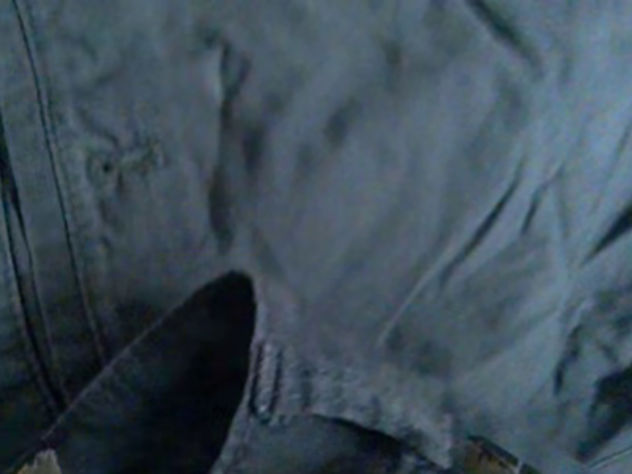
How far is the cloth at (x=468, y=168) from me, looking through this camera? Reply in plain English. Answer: Relative to the camera, the cloth at (x=468, y=168) sits at a depth of 6.8 in.
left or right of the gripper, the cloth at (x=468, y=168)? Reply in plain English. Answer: Horizontally, the cloth at (x=468, y=168) is offset from the gripper to the right.
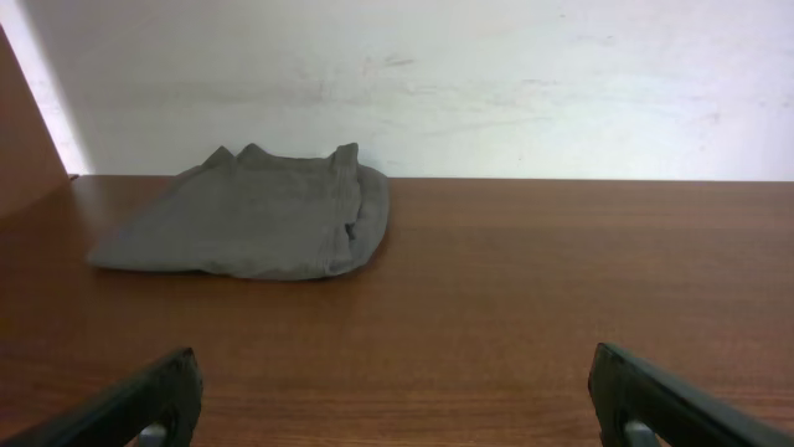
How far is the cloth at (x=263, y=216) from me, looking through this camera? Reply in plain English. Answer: Relative to the camera, the cloth sits at a depth of 18.5 in.
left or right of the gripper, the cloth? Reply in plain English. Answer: Horizontally, the cloth is offset from the gripper to the left.
